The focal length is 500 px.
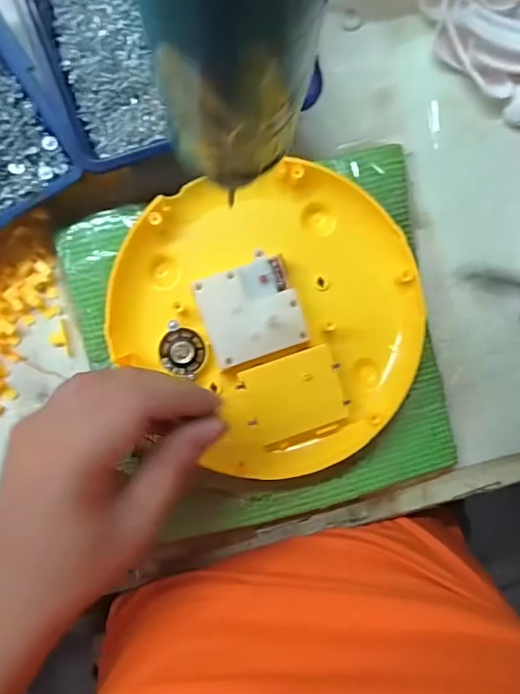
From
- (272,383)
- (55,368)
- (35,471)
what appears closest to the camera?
(35,471)

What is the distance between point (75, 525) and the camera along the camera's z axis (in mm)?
203

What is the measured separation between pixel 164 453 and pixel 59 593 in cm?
7.3

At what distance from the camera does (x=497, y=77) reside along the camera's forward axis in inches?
13.60

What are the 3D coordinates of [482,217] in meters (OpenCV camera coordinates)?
(0.154, -0.088, 0.355)

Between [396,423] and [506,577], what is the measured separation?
92.8 centimetres

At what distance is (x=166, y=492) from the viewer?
0.746 feet

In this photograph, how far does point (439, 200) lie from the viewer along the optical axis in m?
0.355

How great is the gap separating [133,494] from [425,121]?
302 millimetres

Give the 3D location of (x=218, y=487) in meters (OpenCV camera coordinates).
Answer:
(-0.027, 0.093, 0.325)

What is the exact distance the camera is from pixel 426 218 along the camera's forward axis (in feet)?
1.151

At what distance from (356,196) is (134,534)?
223 mm

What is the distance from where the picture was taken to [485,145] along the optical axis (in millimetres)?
353

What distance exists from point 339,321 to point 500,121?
0.176m

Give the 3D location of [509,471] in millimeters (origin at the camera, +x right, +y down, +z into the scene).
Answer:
(182, 91, 357)

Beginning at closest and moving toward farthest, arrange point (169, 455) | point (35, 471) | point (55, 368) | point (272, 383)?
1. point (35, 471)
2. point (169, 455)
3. point (272, 383)
4. point (55, 368)

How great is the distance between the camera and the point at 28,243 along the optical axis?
1.074 ft

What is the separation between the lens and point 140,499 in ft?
0.726

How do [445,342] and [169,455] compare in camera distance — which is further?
[445,342]

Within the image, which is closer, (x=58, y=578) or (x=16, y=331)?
(x=58, y=578)

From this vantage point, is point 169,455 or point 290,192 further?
point 290,192

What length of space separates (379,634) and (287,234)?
233 mm

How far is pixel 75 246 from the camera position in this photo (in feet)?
1.051
